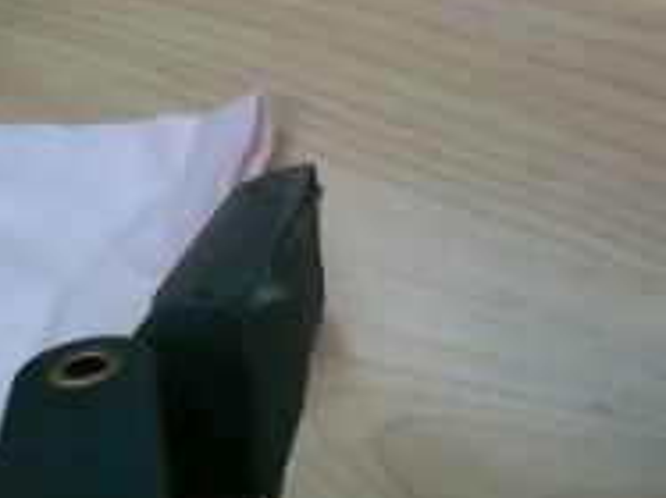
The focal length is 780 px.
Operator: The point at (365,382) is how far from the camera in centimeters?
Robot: 14.0 cm
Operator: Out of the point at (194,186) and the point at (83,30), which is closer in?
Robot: The point at (194,186)
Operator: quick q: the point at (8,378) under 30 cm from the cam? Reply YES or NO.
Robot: YES
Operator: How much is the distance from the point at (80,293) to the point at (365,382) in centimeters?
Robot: 6.2 cm
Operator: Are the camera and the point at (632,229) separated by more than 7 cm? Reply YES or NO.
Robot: YES
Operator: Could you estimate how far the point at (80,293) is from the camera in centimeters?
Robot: 16.5 cm
